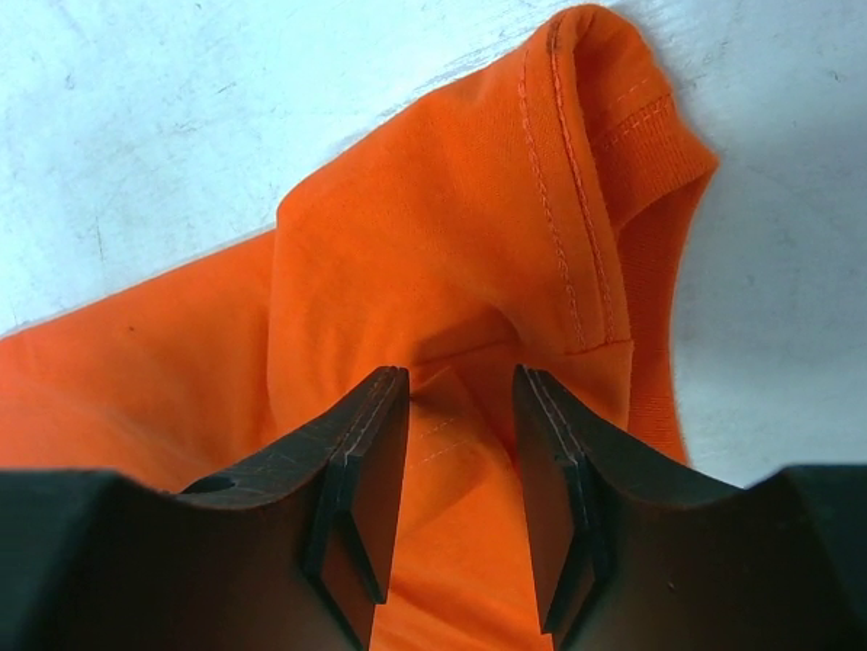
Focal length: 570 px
In the left-right direction, how far is the orange t-shirt at (501, 228) from the fingers?
Right 1.2cm.

How far in the gripper's pointing direction does the orange t-shirt at (501, 228) lie beyond the fingertips?
About 1.8cm.

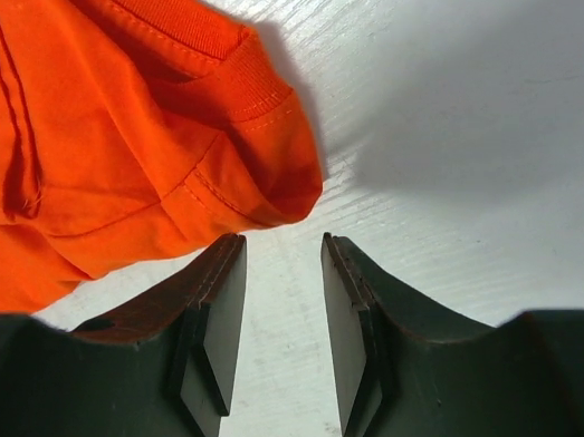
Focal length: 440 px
In the left-right direction, how far is the orange cloth at (116, 126) from the fingers?
Left 6.0cm.

How far in the gripper's pointing direction does the orange cloth at (116, 126) lie beyond the fingertips?
About 4.0cm.

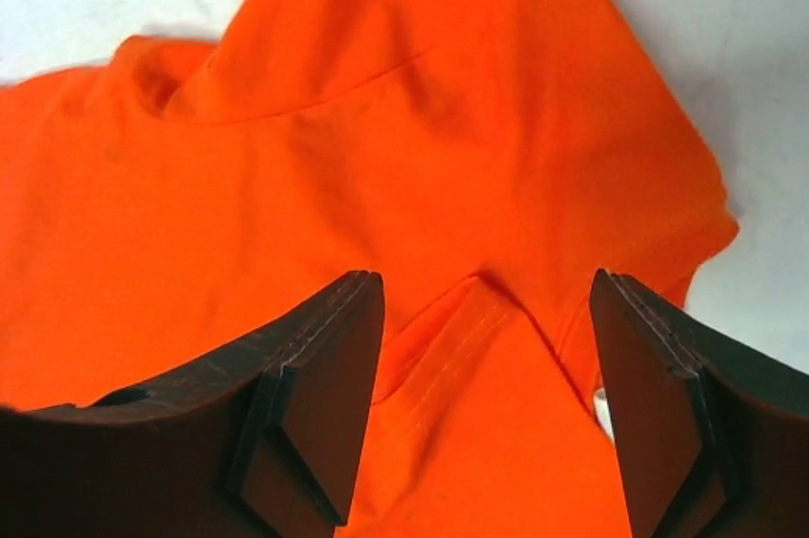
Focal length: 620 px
In the left-right direction, how far is the orange cloth at (426, 107) from the fingers?
Left 2.0cm.

How far in the gripper's pointing direction does the orange cloth at (426, 107) lie beyond the fingertips?
About 9.6cm.

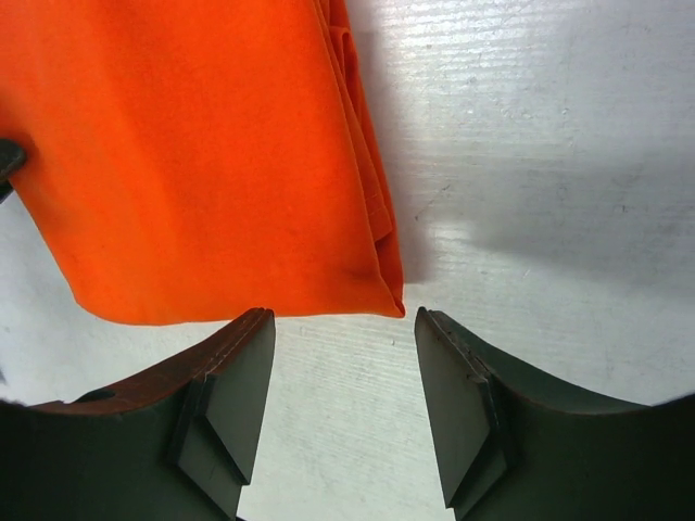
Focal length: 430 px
In the left-right direction, how far is the orange t-shirt at (201, 181) from the fingers?
Left 6.1cm.

How far in the gripper's pointing direction does the orange t-shirt at (201, 181) lie beyond the fingertips?
About 6.7cm.

